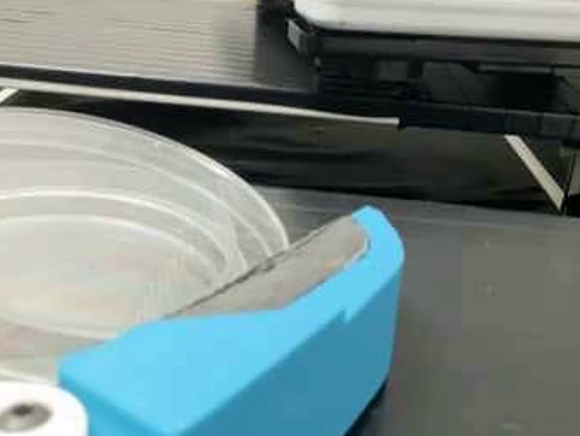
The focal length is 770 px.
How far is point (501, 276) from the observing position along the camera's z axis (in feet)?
0.67

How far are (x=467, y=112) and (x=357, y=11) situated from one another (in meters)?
0.10

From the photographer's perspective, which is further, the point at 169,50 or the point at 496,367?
the point at 169,50

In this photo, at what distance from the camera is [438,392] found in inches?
6.26

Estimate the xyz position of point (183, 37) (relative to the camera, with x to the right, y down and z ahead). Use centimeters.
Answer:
(-6.3, -10.7, 44.9)

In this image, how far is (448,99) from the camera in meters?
0.37

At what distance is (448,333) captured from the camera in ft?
0.58

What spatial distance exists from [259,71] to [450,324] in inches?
9.45

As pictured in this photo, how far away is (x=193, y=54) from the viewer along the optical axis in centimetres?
41.3

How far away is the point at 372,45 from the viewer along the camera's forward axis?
32.3 centimetres

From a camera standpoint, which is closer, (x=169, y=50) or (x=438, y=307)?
(x=438, y=307)

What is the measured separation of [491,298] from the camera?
0.19 m

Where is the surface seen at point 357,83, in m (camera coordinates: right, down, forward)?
(0.034, -0.067, 0.383)

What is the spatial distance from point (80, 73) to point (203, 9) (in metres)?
0.18

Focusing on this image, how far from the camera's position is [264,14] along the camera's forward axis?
52.7 centimetres

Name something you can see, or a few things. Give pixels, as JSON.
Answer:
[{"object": "clear petri dish", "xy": [97, 249]}]

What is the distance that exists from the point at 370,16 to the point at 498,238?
114 millimetres
